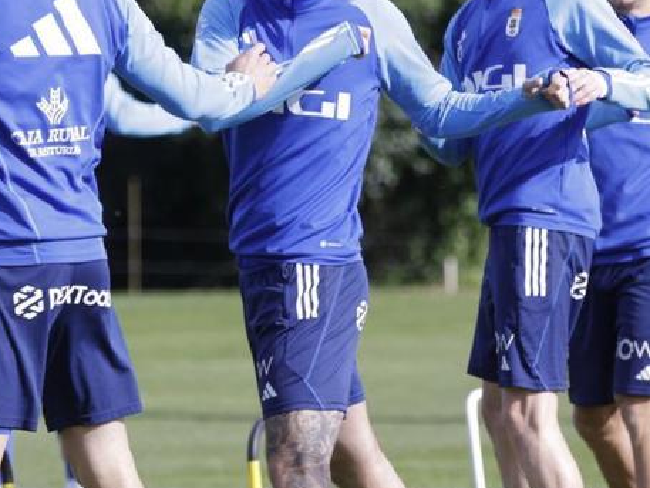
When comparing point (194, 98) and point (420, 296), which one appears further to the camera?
point (420, 296)

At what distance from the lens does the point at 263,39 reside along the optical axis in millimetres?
14769

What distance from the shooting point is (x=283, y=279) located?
1442 cm

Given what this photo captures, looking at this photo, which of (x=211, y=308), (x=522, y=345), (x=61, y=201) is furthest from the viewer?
(x=211, y=308)

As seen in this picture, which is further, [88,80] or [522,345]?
[522,345]

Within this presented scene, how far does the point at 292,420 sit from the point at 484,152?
233cm

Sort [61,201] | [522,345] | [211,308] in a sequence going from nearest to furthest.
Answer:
[61,201] < [522,345] < [211,308]

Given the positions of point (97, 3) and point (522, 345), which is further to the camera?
point (522, 345)

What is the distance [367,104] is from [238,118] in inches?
45.0

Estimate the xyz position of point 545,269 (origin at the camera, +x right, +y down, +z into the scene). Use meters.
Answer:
(0.73, 0.09, 15.92)

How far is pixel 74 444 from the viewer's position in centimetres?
1342

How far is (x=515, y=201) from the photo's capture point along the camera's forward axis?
52.6ft

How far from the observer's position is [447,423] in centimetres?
3843

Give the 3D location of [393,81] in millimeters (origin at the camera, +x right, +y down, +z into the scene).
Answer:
(214, -508, 15001)

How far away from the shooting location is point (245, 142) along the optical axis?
577 inches

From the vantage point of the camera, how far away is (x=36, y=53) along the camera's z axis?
13.1m

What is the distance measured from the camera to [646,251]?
1779 cm

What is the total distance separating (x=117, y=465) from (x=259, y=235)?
1309mm

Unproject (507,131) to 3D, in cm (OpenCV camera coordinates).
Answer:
(62, -38, 1619)

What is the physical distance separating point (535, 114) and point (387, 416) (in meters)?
25.2

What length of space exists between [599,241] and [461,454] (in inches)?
588

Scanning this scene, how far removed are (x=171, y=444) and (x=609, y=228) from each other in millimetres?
17775

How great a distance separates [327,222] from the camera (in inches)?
570
